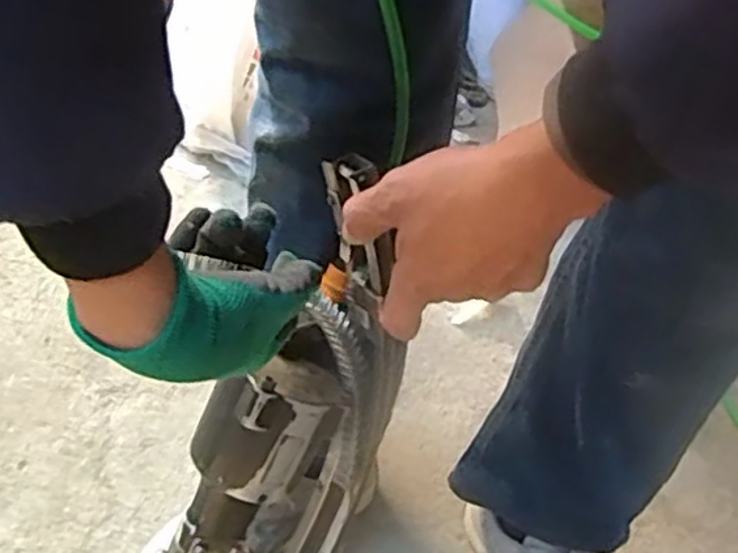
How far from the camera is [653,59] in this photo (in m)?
0.319

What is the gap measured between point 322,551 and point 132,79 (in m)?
0.441

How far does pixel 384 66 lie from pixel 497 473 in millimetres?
357

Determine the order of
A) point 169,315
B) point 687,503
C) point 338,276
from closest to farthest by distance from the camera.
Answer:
1. point 169,315
2. point 338,276
3. point 687,503

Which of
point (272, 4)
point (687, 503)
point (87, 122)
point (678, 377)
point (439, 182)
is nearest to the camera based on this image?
point (87, 122)

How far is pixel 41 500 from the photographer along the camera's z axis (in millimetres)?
775

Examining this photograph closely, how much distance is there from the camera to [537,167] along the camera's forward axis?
369 mm

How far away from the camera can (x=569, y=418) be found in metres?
0.574

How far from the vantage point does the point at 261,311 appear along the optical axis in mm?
419

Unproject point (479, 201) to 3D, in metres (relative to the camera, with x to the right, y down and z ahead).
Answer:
(0.055, -0.037, 0.396)

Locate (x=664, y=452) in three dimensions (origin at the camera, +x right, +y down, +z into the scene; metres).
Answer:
(0.219, 0.131, 0.581)

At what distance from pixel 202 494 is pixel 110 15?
0.393m

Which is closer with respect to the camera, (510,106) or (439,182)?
(439,182)

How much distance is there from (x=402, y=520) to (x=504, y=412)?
214 millimetres

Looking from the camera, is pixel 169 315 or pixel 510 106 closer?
pixel 169 315

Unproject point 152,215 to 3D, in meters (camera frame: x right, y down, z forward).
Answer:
(-0.094, -0.027, 0.346)

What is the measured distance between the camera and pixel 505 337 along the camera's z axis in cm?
98.0

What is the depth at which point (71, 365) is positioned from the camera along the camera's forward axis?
0.897 meters

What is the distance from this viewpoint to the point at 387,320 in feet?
1.633

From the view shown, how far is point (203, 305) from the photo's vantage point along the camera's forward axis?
0.382m

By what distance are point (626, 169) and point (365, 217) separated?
153 mm

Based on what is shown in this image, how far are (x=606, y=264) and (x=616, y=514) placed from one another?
0.217 metres

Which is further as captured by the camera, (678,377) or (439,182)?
(678,377)
